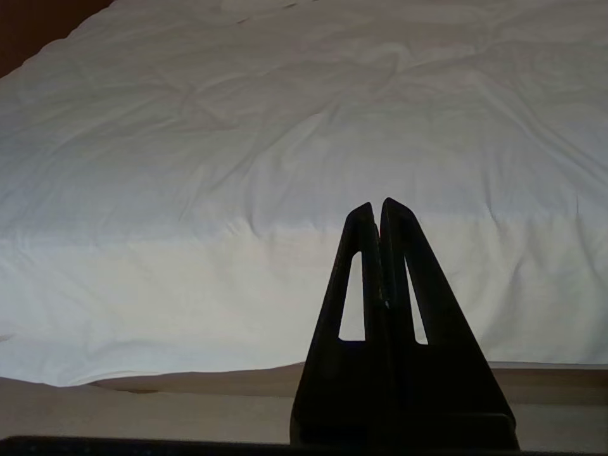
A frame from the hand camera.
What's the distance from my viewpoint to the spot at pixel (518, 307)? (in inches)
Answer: It's roughly 15.2 inches from the lens.
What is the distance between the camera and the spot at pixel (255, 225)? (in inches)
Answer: Depth: 16.3 inches.
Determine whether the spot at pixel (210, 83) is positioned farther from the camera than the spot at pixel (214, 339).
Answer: Yes.
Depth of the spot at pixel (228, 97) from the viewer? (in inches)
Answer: Around 22.4 inches.
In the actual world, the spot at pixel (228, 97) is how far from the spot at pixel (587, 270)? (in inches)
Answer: My estimate is 18.5 inches.
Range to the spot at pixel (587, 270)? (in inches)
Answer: That's 13.9 inches.
